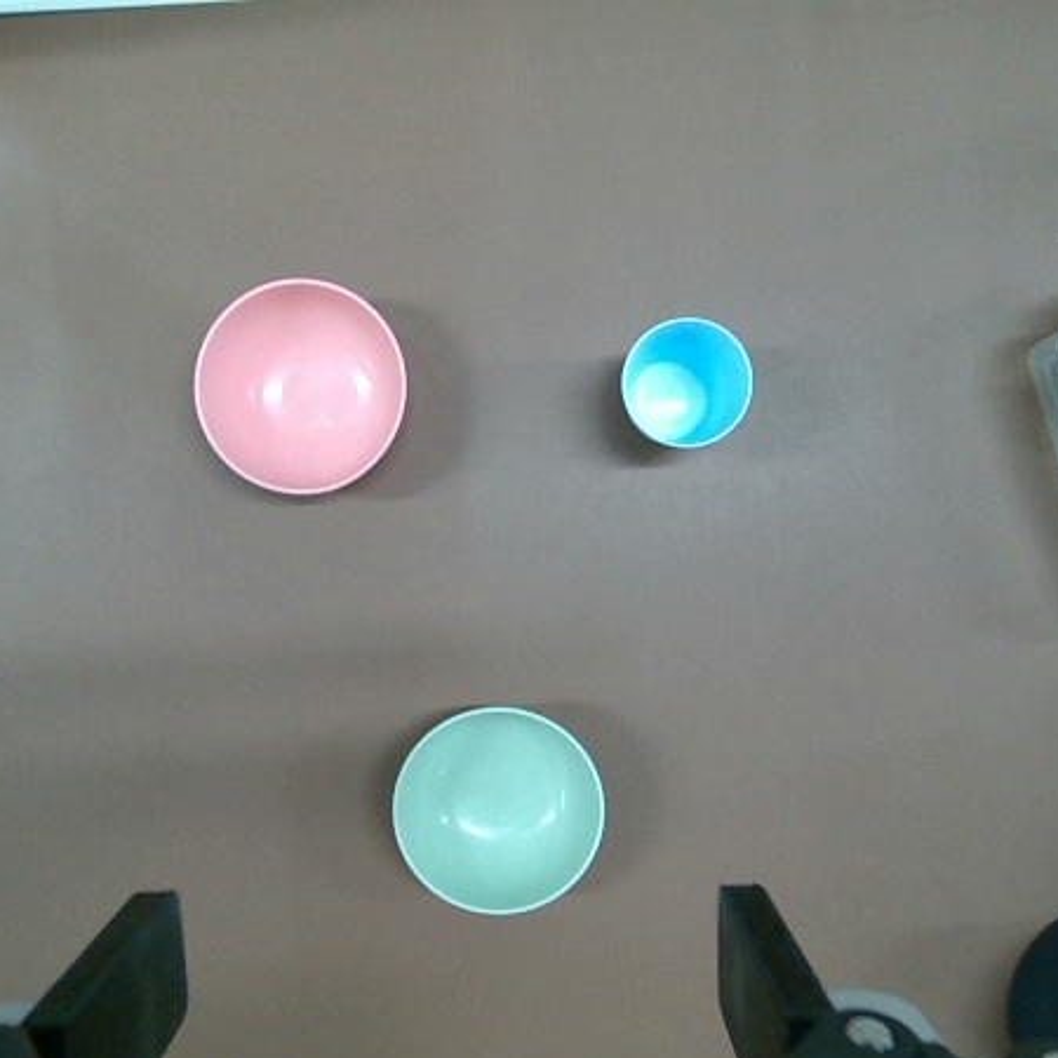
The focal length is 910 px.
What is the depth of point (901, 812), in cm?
62.4
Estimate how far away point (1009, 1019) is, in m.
0.63
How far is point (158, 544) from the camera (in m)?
0.63
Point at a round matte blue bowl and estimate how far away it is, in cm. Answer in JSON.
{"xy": [687, 375], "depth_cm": 61.0}
